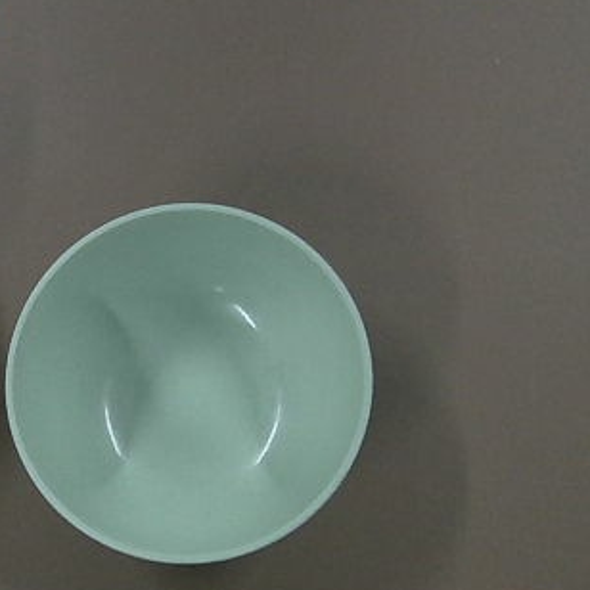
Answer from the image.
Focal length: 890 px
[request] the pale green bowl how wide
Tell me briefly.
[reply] Maybe 132 millimeters.
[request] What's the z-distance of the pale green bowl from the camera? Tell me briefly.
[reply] 374 millimeters from the camera.
